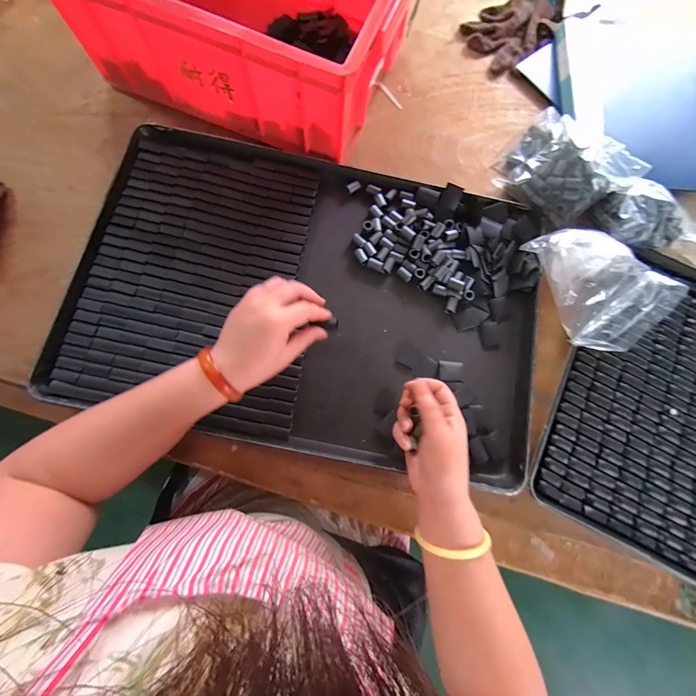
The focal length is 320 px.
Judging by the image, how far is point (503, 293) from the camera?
1.474 feet

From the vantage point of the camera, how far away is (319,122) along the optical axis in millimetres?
418

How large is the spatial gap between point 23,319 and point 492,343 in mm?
617

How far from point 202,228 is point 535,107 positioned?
572 millimetres

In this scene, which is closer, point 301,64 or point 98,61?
point 301,64

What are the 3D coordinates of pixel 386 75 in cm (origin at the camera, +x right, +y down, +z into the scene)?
(6.4, -44.7, 53.1)

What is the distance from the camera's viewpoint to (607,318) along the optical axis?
0.40 meters

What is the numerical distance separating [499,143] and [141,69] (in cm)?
53.7

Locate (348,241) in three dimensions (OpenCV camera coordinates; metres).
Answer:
(0.000, -0.149, 0.455)

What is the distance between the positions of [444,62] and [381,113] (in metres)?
0.16

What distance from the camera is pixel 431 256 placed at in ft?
1.45

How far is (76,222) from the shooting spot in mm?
447

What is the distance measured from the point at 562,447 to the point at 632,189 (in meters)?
0.36

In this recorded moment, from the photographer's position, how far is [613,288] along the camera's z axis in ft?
1.32

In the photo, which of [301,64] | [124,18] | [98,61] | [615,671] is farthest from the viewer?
[615,671]

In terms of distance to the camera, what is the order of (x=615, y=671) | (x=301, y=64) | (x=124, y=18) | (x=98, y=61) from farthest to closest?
(x=615, y=671)
(x=98, y=61)
(x=124, y=18)
(x=301, y=64)

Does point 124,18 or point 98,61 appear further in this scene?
point 98,61

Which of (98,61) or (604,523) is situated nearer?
(604,523)

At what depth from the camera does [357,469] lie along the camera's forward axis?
404mm

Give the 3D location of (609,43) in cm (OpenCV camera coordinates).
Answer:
(44.5, -51.9, 55.2)

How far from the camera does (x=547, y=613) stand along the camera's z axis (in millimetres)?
1084

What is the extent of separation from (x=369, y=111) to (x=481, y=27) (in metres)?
0.26

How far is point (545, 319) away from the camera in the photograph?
46.6 cm
